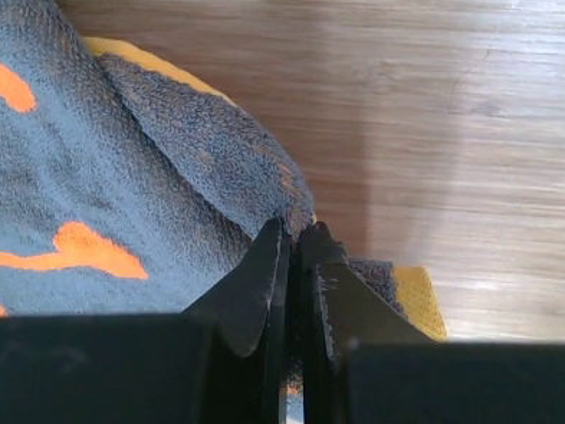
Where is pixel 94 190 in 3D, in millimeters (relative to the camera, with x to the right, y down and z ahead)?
(-65, -8, 197)

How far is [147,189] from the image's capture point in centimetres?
18.2

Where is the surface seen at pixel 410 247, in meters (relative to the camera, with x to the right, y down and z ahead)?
(0.050, 0.014, 0.219)

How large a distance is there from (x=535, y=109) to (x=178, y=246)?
125 millimetres

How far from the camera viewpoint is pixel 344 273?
0.104 m

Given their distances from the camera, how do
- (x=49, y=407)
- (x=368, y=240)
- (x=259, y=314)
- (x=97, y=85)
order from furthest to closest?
(x=368, y=240) > (x=97, y=85) > (x=259, y=314) > (x=49, y=407)

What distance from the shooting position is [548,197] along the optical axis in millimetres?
195

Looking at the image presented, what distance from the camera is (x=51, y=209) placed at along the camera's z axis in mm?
211

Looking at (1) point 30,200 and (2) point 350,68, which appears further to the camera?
(1) point 30,200

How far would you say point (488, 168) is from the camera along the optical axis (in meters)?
0.192

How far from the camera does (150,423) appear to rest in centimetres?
3.2

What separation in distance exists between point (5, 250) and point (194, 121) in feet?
0.379

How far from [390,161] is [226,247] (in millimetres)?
64

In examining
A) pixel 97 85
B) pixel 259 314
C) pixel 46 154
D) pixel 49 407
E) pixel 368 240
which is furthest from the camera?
pixel 368 240

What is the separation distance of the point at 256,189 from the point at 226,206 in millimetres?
13

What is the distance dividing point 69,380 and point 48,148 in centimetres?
17.7

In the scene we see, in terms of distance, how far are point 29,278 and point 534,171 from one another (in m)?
0.204

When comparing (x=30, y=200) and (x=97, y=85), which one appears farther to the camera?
(x=30, y=200)

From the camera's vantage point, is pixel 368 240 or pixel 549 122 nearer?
pixel 549 122

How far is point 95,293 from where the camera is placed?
23.9 cm

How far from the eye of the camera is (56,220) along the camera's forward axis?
214mm

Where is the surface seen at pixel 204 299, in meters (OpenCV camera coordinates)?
(-0.012, 0.014, 0.093)

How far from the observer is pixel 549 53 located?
0.535ft
